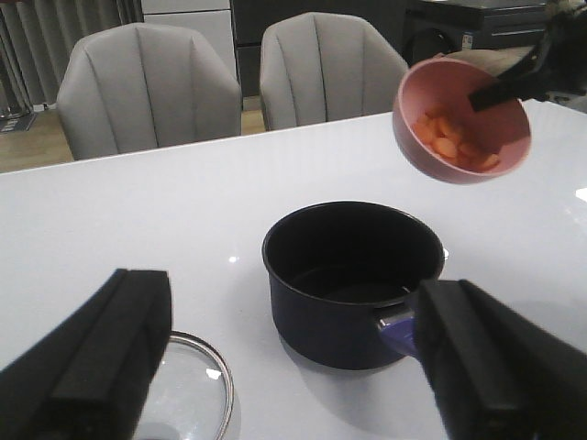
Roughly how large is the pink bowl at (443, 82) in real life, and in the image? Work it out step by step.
Physical span ≈ 12.7 cm
Opposite edges: (395, 101), (529, 146)
Span in pixels = √((529 − 395)² + (146 − 101)²) = 141 px
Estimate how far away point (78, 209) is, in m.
0.693
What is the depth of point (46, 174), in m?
0.801
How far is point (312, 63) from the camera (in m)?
1.351
